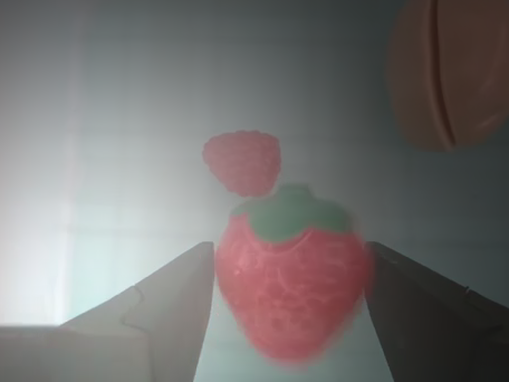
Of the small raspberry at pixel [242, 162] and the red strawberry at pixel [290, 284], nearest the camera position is the red strawberry.
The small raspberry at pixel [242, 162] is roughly 1.0in across.
